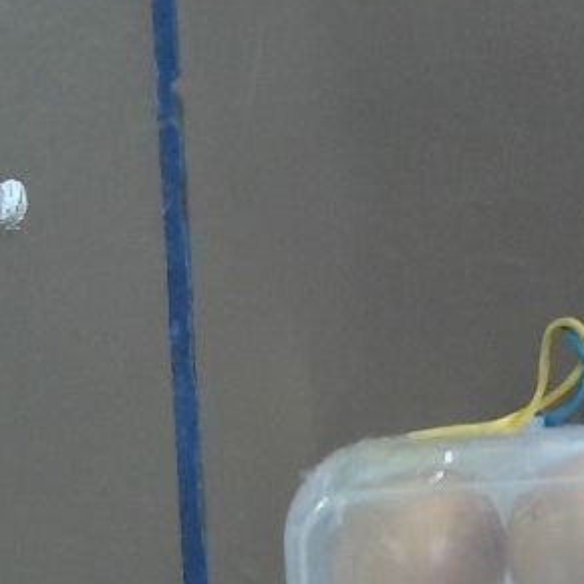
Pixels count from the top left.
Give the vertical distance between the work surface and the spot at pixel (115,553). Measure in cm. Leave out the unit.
0.0
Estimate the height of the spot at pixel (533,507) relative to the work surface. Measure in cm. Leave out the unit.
4.4
